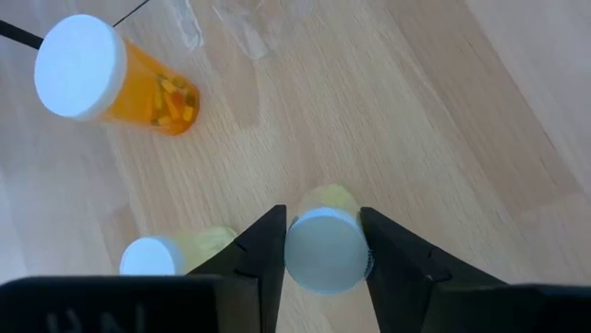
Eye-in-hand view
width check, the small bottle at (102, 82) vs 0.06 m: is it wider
No
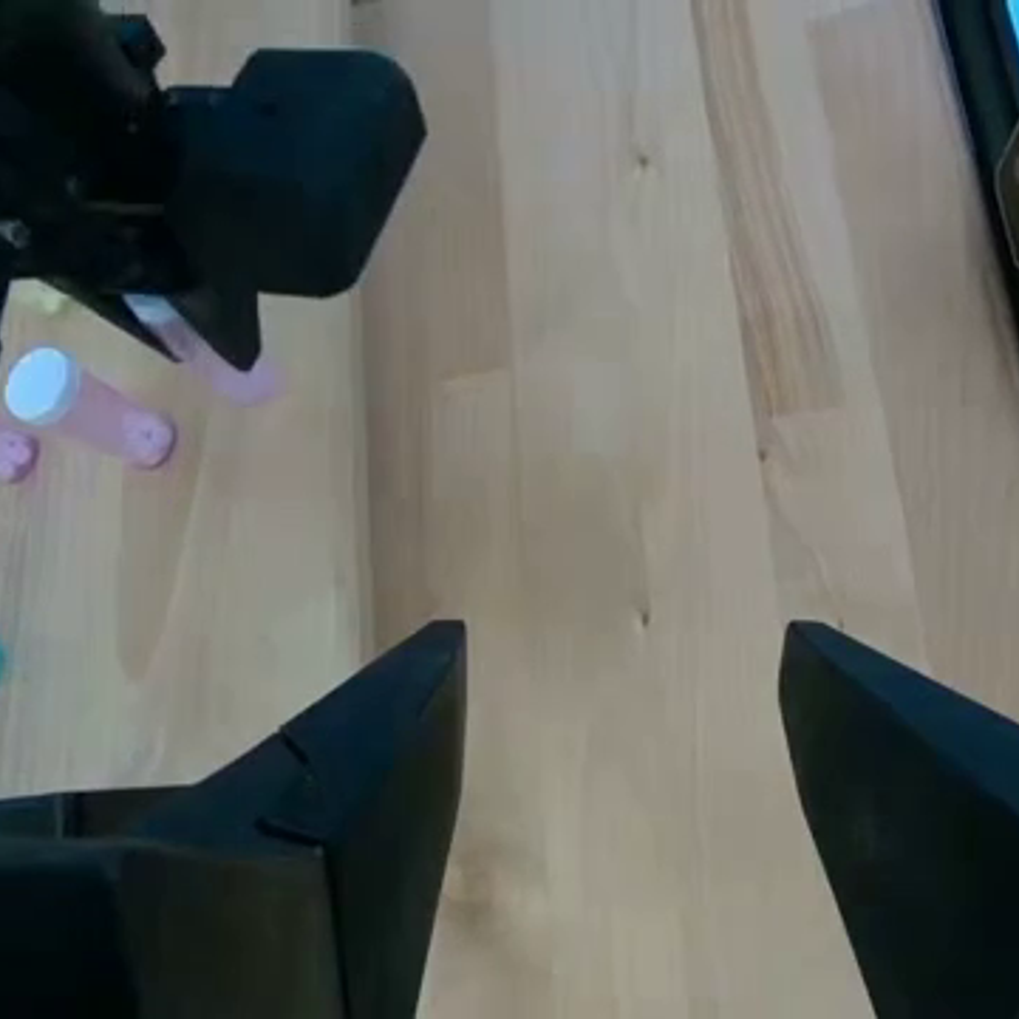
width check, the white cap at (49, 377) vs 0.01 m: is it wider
Yes
